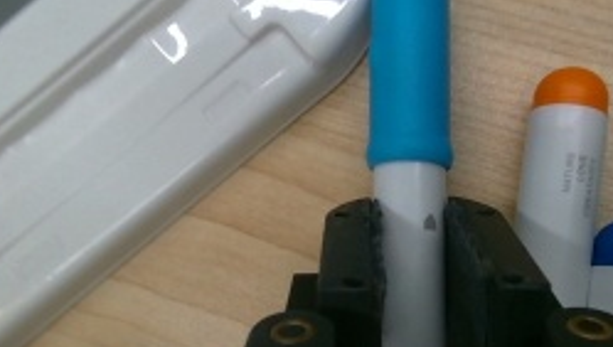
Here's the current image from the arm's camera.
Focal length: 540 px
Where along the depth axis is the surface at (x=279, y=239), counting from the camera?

The distance between the lens and the surface at (x=279, y=239) is 119 mm.

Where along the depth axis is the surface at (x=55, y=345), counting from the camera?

The distance between the lens and the surface at (x=55, y=345) is 126 mm.

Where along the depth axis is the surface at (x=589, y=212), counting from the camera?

The distance between the lens and the surface at (x=589, y=212) is 93 mm.

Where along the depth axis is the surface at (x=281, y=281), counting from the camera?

The distance between the lens and the surface at (x=281, y=281) is 117 mm.

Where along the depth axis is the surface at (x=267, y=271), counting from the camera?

The distance between the lens and the surface at (x=267, y=271) is 118 mm.

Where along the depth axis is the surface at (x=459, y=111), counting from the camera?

The distance between the lens and the surface at (x=459, y=111) is 117 mm.

